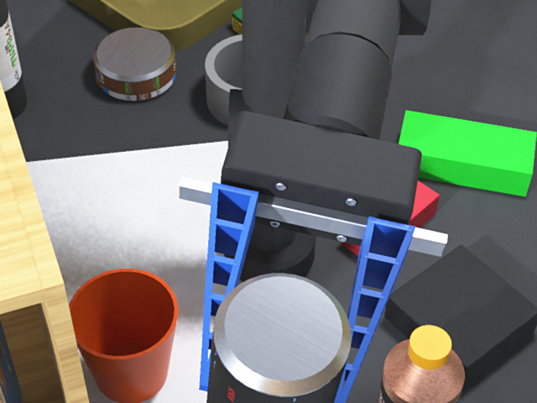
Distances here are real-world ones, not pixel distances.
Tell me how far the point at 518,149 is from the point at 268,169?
0.588 metres

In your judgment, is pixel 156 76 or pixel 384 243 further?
pixel 156 76

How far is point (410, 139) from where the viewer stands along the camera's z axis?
1058mm

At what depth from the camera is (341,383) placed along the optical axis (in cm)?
47.1

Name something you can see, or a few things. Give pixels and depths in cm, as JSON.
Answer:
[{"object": "block", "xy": [471, 152], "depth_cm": 104.8}, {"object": "can", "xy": [135, 64], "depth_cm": 112.1}]

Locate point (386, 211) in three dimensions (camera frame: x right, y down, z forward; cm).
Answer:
(5.6, 0.5, 51.6)

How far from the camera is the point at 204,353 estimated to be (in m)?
0.474

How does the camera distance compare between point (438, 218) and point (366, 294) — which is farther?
point (438, 218)

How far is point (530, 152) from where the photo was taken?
1.049 m

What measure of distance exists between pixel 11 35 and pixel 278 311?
717mm

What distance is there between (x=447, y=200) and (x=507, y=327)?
17.4 centimetres

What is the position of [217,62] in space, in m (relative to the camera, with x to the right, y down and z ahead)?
(-0.052, -0.143, 1.122)

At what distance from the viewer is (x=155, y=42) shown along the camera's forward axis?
114.4cm

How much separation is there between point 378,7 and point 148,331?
0.426 meters

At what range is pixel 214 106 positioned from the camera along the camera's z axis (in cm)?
110.9

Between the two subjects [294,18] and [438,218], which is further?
[438,218]

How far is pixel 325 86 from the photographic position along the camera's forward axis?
0.544 metres

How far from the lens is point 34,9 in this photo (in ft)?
4.041
